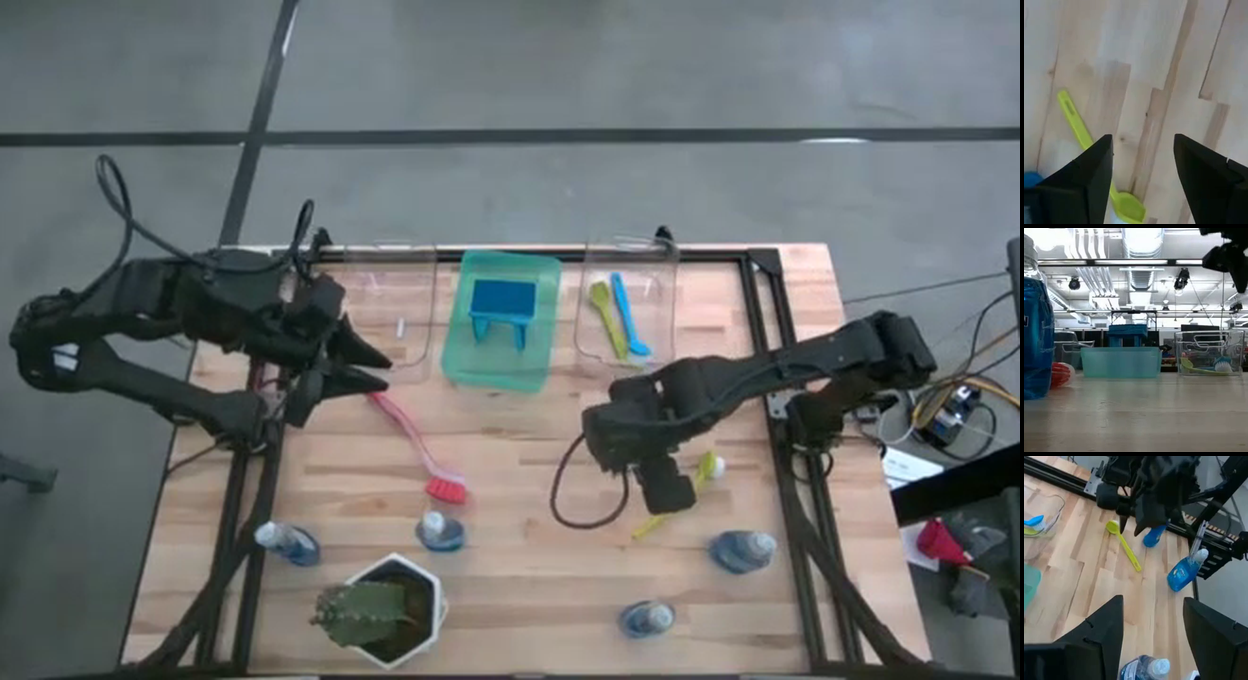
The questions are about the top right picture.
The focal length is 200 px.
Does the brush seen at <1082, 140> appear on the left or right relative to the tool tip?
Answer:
left
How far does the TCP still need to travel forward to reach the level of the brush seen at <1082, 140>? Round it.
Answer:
about 12cm
